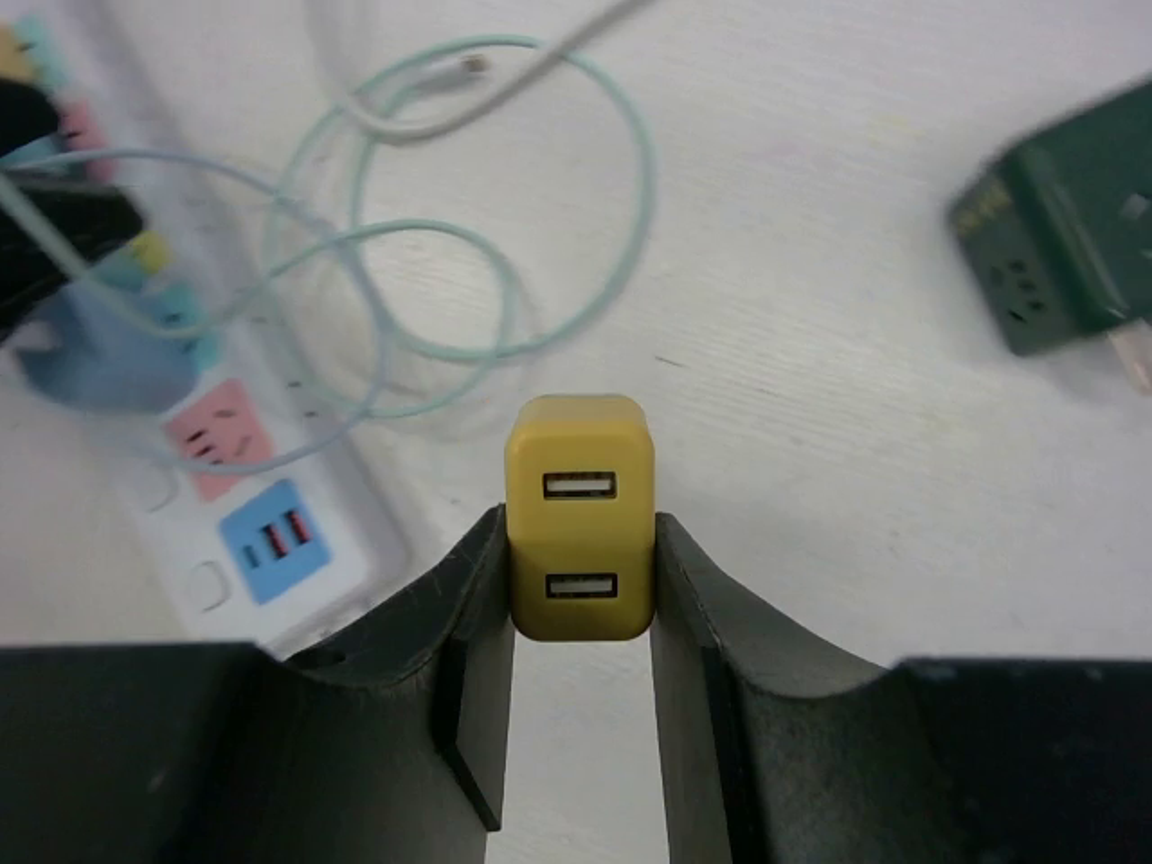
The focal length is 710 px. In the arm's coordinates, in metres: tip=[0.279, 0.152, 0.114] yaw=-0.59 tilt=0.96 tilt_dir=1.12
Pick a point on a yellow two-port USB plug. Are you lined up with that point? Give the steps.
Yellow two-port USB plug: at (580, 522)
Going straight down, the gripper lands at: (583, 528)
Gap right in the image ≈ 0.005 m
Gap up in the image ≈ 0.002 m
Image right, in the arm's axes = (cos(yaw), sin(yaw)) = (cos(-0.59), sin(-0.59)) = (0.831, -0.556)
Image up, in the arm's axes = (-sin(yaw), cos(yaw)) = (0.556, 0.831)
Move = gap right × image right + gap up × image up = 0.005 × (0.831, -0.556) + 0.002 × (0.556, 0.831) = (0.005, -0.001) m
Target = tip + move = (0.279, 0.152) + (0.005, -0.001) = (0.284, 0.151) m
Length of the move = √(0.005² + (-0.001)²) = 0.005 m
Lined up (within 0.02 m)? 0.005 < 0.02, so yes
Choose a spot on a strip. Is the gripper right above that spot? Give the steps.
Strip: at (252, 513)
Going straight down, the gripper lands at: (583, 528)
Gap right in the image ≈ -0.136 m
Gap up in the image ≈ -0.001 m
Image right, in the arm's axes = (cos(yaw), sin(yaw)) = (cos(-0.59), sin(-0.59)) = (0.831, -0.556)
Image up, in the arm's axes = (-sin(yaw), cos(yaw)) = (0.556, 0.831)
Move = gap right × image right + gap up × image up = -0.136 × (0.831, -0.556) + (-0.001) × (0.556, 0.831) = (-0.114, 0.075) m
Target = tip + move = (0.279, 0.152) + (-0.114, 0.075) = (0.165, 0.227) m
Length of the move = √((-0.114)² + 0.075²) = 0.136 m
Lined up (within 0.02 m)? 0.136 ≥ 0.02, so no
